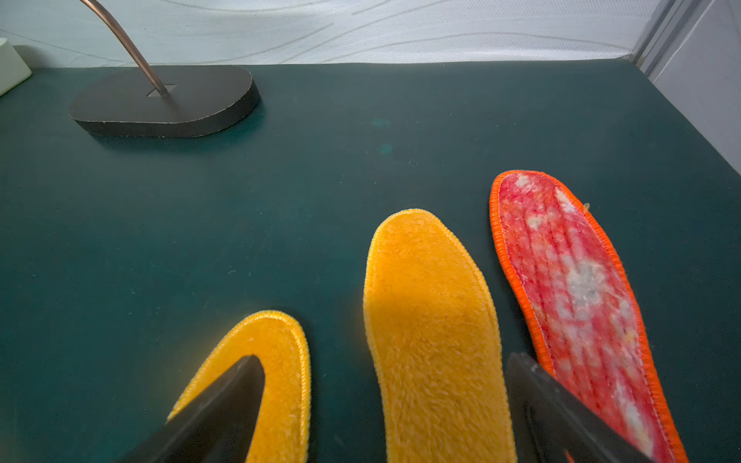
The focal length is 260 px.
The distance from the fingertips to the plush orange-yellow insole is 7.3 cm.
